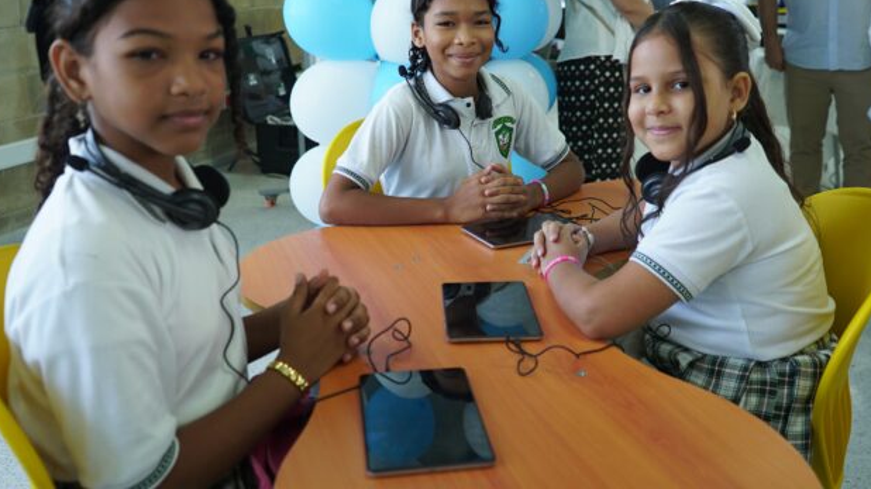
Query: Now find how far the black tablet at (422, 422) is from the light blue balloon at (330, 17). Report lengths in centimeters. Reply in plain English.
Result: The actual distance between the light blue balloon at (330, 17) and the black tablet at (422, 422) is close to 168 centimeters.
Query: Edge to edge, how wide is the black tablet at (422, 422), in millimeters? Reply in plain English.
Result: The estimated width of the black tablet at (422, 422) is 166 millimeters.
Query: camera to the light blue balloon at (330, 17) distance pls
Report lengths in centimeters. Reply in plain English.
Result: The z-distance from the camera to the light blue balloon at (330, 17) is 285 centimeters.
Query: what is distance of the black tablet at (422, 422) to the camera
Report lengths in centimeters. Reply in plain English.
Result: Seen from the camera, the black tablet at (422, 422) lies at a depth of 138 centimeters.
